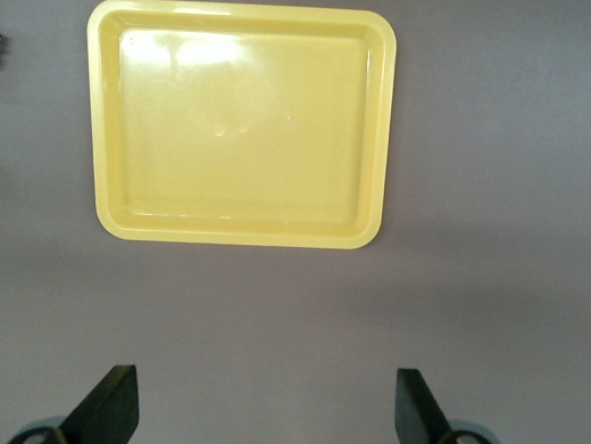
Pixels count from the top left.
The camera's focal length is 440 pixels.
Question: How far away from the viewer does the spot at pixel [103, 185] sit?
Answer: 50.6cm, roughly.

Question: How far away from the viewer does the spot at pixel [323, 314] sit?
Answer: 56.7cm, roughly.

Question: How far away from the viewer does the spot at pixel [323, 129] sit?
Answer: 51.7cm, roughly.

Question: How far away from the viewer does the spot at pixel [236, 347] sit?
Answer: 57.9cm, roughly.

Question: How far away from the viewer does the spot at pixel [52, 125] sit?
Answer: 51.9cm, roughly.

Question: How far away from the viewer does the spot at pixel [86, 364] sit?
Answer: 58.6cm, roughly.

